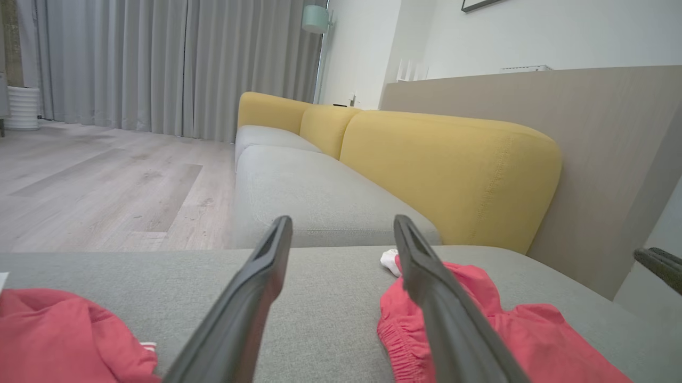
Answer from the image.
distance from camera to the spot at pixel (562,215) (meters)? 0.796
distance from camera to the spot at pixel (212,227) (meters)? 1.176
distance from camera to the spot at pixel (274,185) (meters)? 0.781
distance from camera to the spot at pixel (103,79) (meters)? 2.612
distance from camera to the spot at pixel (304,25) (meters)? 2.773
